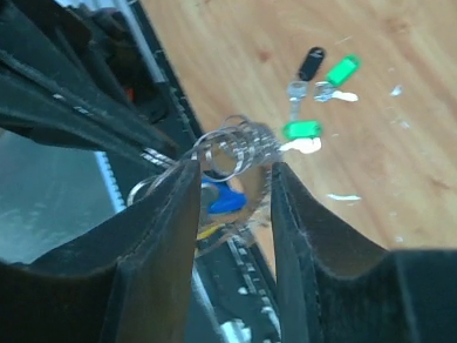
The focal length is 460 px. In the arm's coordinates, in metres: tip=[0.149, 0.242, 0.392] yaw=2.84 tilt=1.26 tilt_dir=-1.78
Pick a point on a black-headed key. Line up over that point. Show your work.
Black-headed key: at (313, 59)
Going straight down, the gripper lands at: (340, 258)
Gap right in the image ≈ -0.016 m
Gap up in the image ≈ 0.238 m
Image right, in the arm's axes = (cos(yaw), sin(yaw)) = (cos(2.84), sin(2.84)) = (-0.955, 0.297)
Image up, in the arm's axes = (-sin(yaw), cos(yaw)) = (-0.297, -0.955)
Move = gap right × image right + gap up × image up = -0.016 × (-0.955, 0.297) + 0.238 × (-0.297, -0.955) = (-0.055, -0.232) m
Target = tip + move = (0.149, 0.242) + (-0.055, -0.232) = (0.094, 0.010) m
Length of the move = √((-0.055)² + (-0.232)²) = 0.238 m
Lined up already (within 0.02 m)? 0.238 ≥ 0.02, so no
